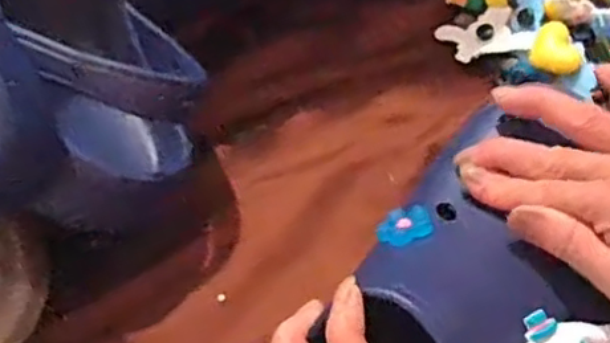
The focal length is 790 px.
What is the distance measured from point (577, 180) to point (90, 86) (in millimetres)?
250

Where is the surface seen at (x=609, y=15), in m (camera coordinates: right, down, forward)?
(0.172, -0.089, 0.436)

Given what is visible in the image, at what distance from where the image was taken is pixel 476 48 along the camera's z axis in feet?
1.508

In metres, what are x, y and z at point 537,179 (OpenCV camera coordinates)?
(0.105, 0.003, 0.349)

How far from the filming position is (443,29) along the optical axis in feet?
1.592

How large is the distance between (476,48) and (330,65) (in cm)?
8.9

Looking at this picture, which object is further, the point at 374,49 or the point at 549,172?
the point at 374,49

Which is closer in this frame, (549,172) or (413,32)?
(549,172)

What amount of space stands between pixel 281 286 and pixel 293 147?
8.2 centimetres

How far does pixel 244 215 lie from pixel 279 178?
29 millimetres

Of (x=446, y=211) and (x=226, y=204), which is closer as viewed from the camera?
(x=446, y=211)

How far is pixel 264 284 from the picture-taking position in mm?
450

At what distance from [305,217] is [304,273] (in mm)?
32

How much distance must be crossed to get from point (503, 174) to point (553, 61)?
0.107 meters

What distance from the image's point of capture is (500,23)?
18.17 inches

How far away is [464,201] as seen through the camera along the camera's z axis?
1.209 ft

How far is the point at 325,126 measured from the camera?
1.553 ft

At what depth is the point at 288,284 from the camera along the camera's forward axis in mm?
451

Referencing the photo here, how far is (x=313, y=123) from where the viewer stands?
1.560ft

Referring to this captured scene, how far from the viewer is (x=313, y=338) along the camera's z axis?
324 millimetres

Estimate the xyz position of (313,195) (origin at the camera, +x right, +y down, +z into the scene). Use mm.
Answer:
(6, 14, 462)
